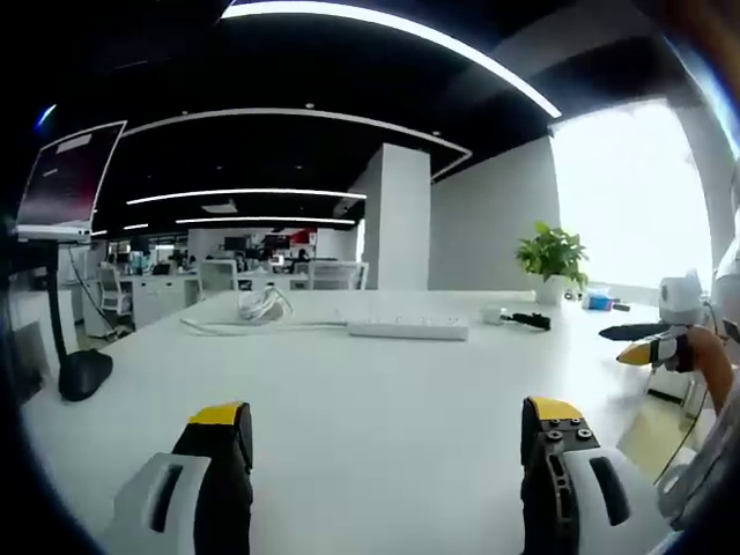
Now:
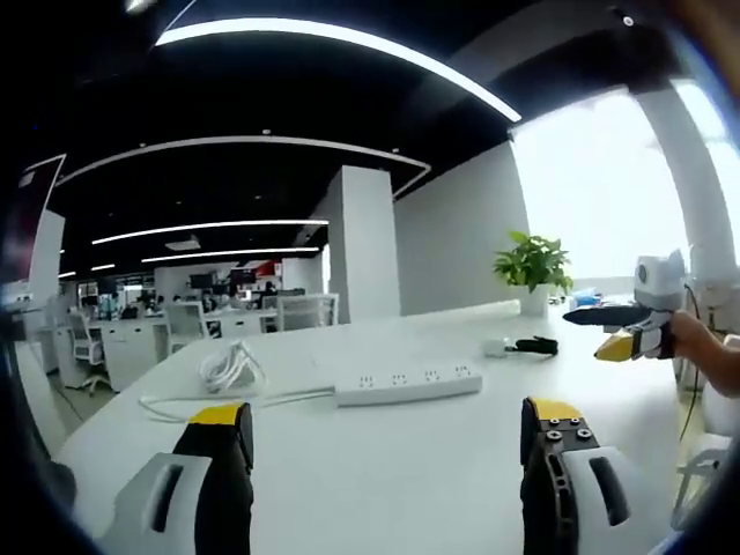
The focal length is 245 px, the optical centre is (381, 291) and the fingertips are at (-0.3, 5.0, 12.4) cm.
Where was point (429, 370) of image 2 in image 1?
[426, 317]
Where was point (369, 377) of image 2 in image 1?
[378, 314]
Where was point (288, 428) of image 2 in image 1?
[305, 348]
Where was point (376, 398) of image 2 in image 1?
[380, 331]
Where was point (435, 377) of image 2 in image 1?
[430, 322]
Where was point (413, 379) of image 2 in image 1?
[411, 321]
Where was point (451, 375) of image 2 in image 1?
[444, 322]
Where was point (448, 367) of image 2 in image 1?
[442, 317]
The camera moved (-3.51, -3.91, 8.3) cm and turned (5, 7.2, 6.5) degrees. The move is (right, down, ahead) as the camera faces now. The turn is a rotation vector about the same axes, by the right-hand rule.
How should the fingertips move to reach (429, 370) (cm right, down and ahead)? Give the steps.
Match in image 1: (426, 317)
Lens distortion: too large to triangulate
Estimated depth ~ 33.2 cm
Right of the camera ~ 6.9 cm
Down from the camera ~ 11.2 cm
Offset = (right, down, depth) - fingertips = (6.9, 11.2, 33.2) - (-0.3, 5.0, 12.4) = (7.2, 6.2, 20.8) cm
Would closing now pinch that exact spot? no
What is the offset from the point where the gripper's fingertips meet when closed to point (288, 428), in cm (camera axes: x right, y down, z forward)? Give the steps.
Match in image 1: (305, 348)
Lens distortion: too large to triangulate
Estimated depth ~ 23.4 cm
Right of the camera ~ -10.6 cm
Down from the camera ~ 15.6 cm
Offset = (right, down, depth) - fingertips = (-10.6, 15.6, 23.4) - (-0.3, 5.0, 12.4) = (-10.3, 10.6, 11.0) cm
Would closing now pinch that exact spot? no
